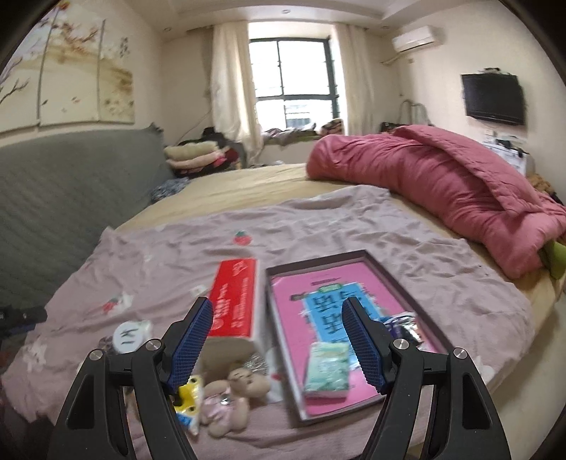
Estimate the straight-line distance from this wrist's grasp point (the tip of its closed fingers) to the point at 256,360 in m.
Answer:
0.146

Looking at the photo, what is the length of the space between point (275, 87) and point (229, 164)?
6.926 ft

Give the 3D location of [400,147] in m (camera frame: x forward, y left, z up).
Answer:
(0.810, -0.548, 0.430)

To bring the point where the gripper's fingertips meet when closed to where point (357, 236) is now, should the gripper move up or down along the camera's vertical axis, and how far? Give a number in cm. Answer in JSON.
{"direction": "up", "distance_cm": 5.1}

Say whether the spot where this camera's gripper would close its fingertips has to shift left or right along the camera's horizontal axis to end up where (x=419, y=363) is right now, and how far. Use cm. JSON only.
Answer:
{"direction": "right", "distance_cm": 4.9}

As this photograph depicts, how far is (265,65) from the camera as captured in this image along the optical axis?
9.033 feet

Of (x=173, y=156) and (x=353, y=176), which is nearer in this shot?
(x=353, y=176)

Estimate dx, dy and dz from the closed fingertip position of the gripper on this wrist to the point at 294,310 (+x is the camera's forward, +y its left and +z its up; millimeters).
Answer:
(232, -24, -80)

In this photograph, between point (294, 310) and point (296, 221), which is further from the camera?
point (296, 221)

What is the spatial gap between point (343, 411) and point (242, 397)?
4.54 inches

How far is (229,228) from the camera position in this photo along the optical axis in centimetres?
68.7

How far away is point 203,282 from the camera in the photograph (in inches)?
18.31

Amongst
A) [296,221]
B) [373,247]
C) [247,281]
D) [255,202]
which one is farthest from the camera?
[255,202]

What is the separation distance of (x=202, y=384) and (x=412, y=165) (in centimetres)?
91.0

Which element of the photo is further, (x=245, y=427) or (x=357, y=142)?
(x=357, y=142)

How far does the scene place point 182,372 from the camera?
0.068 metres

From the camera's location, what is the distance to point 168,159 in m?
1.735

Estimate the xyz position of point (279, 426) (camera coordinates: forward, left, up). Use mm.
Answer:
(187, -1, -214)

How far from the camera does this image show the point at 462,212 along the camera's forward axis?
46.3cm

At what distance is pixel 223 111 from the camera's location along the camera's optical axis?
2.370 metres

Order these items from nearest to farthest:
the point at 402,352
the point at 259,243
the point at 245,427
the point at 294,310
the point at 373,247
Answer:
the point at 402,352 → the point at 245,427 → the point at 294,310 → the point at 373,247 → the point at 259,243

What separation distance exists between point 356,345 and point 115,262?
29.08 inches

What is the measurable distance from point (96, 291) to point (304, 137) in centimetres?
302.3

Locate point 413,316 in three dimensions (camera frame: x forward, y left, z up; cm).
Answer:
(26.4, -19.8, -11.0)

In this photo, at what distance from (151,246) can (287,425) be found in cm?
65.7

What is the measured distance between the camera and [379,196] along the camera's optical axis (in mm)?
776

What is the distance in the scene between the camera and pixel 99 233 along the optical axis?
0.746 meters
